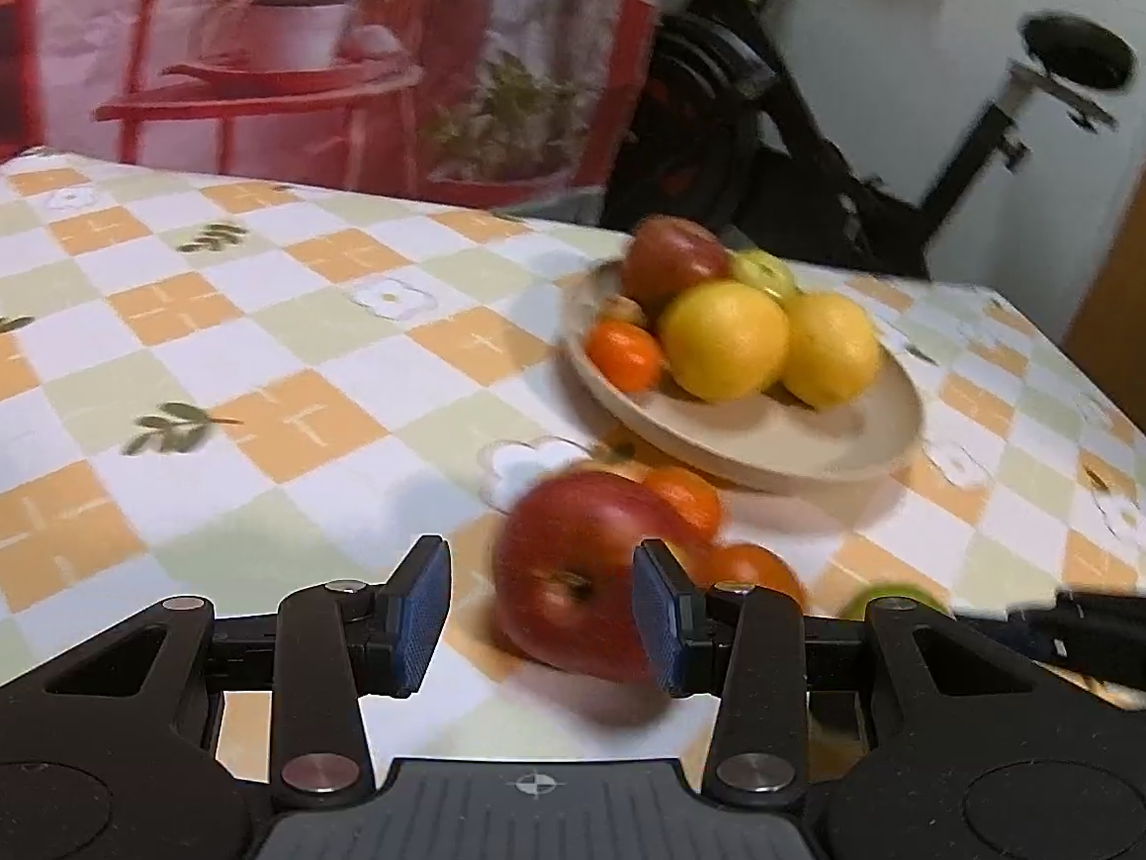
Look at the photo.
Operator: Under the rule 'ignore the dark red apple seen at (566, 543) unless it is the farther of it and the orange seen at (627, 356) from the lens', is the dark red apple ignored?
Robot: yes
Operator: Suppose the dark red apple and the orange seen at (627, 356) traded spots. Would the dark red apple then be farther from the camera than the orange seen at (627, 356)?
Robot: yes
